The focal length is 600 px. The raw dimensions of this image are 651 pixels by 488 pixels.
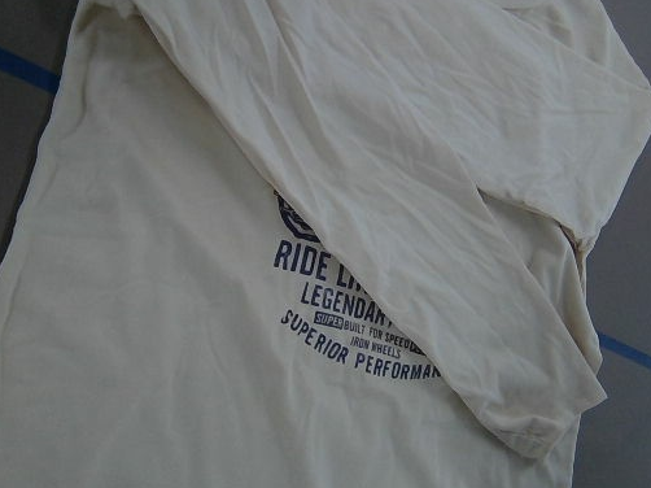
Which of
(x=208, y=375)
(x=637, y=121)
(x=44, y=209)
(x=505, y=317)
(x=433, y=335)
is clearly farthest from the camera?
(x=637, y=121)

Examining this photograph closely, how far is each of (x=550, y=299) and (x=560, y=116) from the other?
0.142 meters

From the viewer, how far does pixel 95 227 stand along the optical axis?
0.303 metres

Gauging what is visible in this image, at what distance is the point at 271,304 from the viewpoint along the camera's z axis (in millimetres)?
342

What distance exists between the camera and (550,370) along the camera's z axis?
432 millimetres

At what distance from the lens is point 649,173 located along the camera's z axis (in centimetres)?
51.9

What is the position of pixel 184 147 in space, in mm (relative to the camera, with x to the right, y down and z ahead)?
(-76, -52, 330)

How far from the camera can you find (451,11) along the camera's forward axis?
0.429 metres

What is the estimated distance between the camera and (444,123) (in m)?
0.417

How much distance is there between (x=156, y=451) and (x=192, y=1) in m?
0.242

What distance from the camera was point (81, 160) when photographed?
0.994 ft

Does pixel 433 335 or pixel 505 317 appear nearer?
pixel 433 335

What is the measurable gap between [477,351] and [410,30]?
0.721 feet

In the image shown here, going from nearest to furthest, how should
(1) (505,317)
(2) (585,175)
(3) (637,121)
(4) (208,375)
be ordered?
1. (4) (208,375)
2. (1) (505,317)
3. (2) (585,175)
4. (3) (637,121)

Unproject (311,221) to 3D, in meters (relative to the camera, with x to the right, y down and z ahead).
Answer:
(-0.008, -0.013, 0.348)

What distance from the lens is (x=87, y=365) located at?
295 millimetres

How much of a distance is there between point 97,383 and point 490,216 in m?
0.276

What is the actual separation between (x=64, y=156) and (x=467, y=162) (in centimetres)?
25.9

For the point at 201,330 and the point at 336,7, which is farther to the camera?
the point at 336,7

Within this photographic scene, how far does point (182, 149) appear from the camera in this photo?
329 millimetres

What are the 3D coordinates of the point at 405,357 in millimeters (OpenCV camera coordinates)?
(51, 72, 380)

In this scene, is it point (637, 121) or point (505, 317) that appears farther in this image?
point (637, 121)

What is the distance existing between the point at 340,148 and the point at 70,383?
0.201 meters
